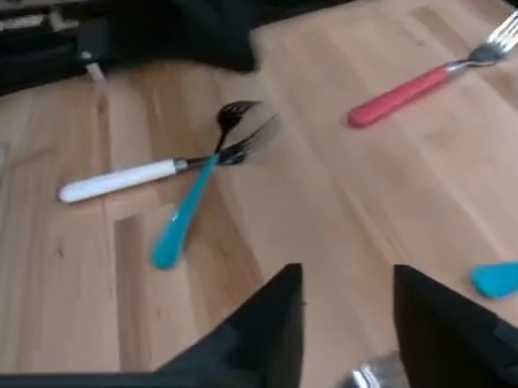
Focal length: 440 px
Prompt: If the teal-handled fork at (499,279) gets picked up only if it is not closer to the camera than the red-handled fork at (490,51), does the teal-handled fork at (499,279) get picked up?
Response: no

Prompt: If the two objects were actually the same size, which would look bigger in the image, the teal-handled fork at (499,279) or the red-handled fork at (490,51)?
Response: the teal-handled fork

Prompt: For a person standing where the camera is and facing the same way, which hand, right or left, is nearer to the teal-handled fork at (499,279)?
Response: right

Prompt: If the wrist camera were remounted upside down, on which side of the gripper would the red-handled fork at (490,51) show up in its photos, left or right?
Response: left

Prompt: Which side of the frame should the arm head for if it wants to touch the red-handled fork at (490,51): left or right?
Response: right

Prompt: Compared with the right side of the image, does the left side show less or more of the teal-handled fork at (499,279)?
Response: less

